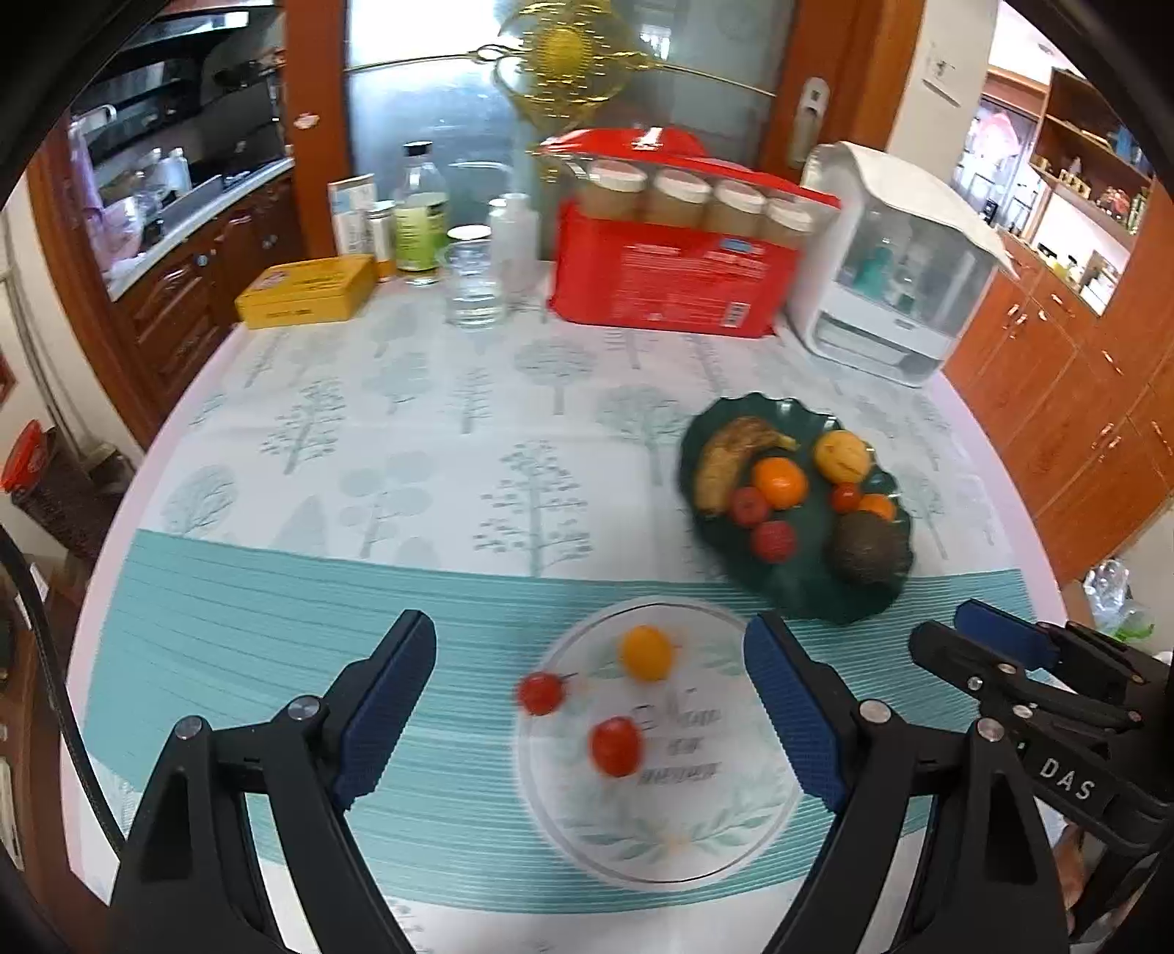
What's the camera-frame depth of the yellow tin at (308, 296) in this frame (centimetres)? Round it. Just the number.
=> 44
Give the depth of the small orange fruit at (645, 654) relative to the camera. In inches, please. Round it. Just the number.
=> 10
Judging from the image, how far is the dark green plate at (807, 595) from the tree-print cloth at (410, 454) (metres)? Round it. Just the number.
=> 0.34
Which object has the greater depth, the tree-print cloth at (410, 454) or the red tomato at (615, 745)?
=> tree-print cloth
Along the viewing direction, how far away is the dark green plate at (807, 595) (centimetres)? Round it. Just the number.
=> 32
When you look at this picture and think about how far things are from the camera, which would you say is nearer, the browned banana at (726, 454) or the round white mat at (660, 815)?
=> round white mat
